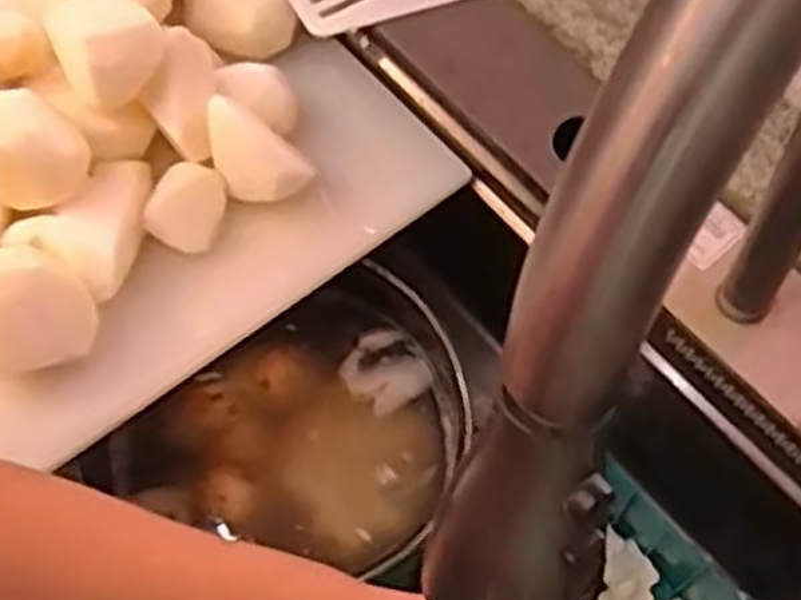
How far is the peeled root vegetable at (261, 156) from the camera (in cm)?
59.0
